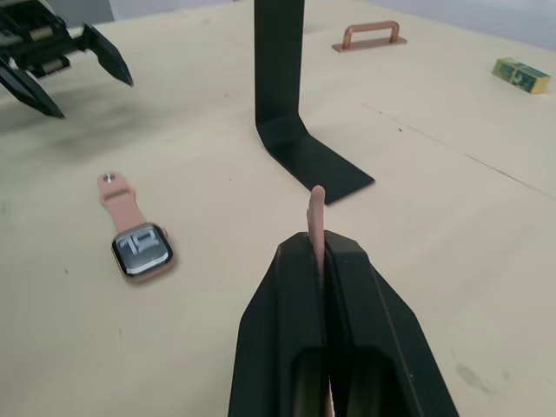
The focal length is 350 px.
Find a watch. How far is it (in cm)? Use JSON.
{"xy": [142, 249], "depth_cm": 22.5}
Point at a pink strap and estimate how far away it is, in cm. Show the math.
Position in the image: (116, 193)
Endpoints: (105, 206), (134, 195)
Size in pixels = √((134 − 105)² + (206 − 195)²) = 31 px
True size ≈ 2.3 cm
Depth = focal length × true size / size in pixels = 350 × 2.3 / 31 = 26.0 cm
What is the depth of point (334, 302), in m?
0.067
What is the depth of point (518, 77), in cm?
45.2
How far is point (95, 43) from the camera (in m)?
0.333
